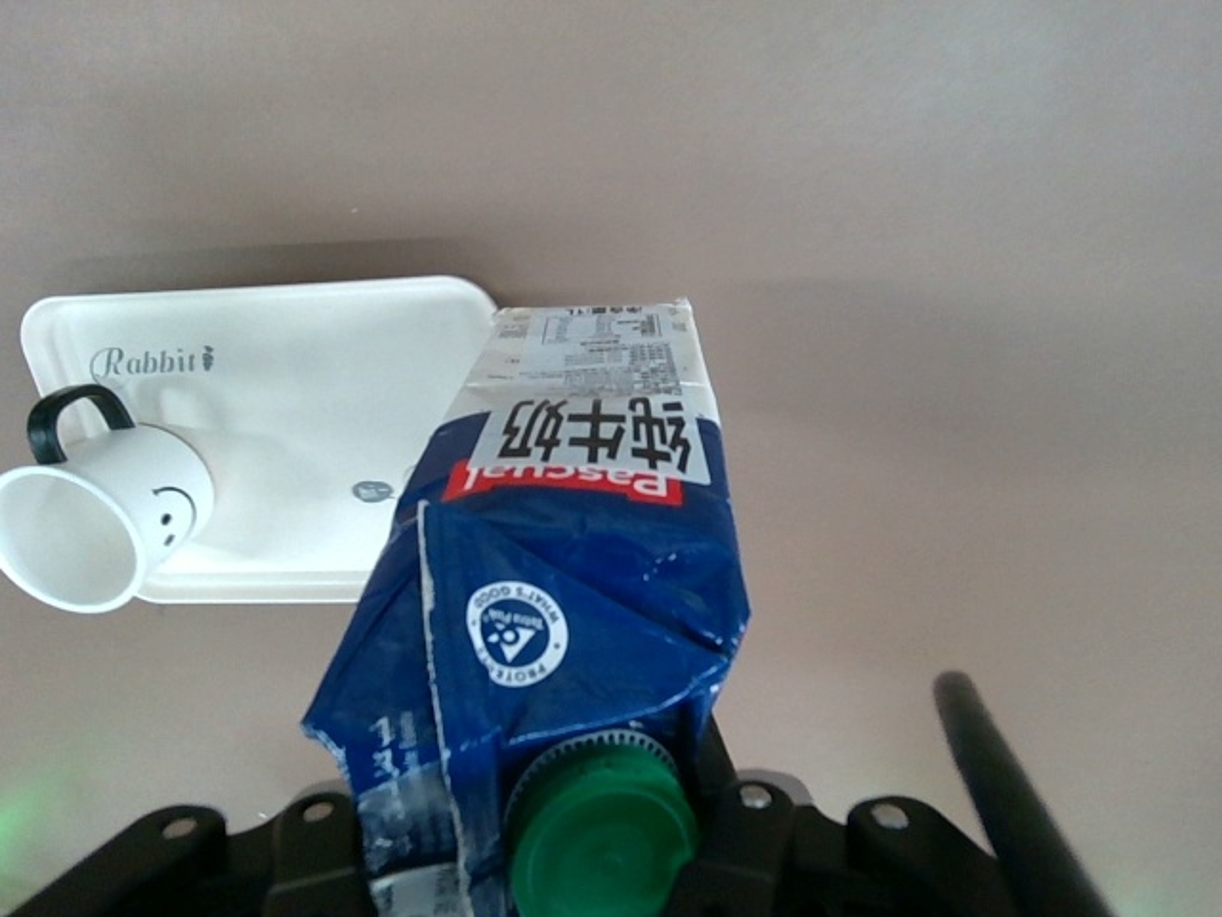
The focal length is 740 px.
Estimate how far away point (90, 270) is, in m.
0.448
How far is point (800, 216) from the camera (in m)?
0.408
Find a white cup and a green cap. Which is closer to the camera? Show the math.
White cup: pixel (90, 520), depth ≈ 46.0 cm
Green cap: pixel (600, 820), depth ≈ 10.8 cm
Depths: 10.8 < 46.0
Closer to the camera: green cap
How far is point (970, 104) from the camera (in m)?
0.380
